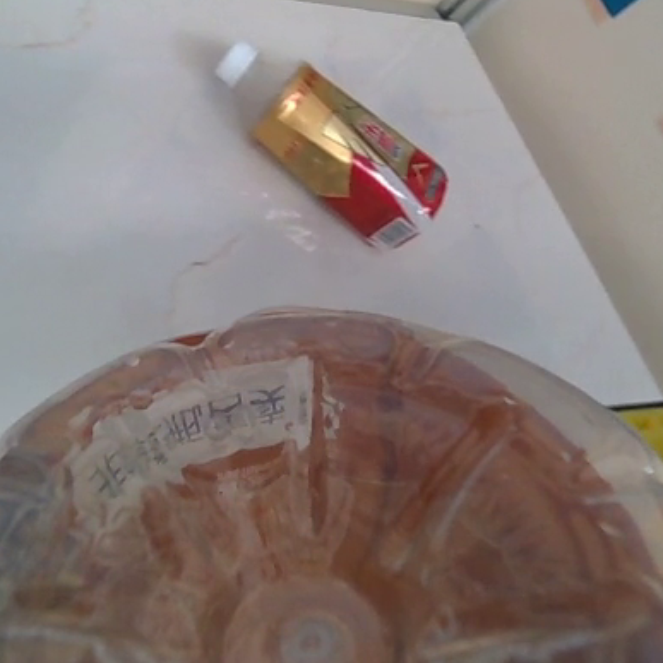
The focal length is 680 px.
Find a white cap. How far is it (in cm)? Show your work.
Pixel: (240, 53)
Opposite edges: (223, 79), (251, 44)
Size in pixels = sqrt((251 - 223)**2 + (79 - 44)**2) = 45 px
True size ~ 3.0 cm
Distance = focal length * true size / size in pixels = 680 * 3.0 / 45 = 45.3 cm
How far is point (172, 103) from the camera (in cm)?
46.1
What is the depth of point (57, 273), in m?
0.360
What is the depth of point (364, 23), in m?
0.649
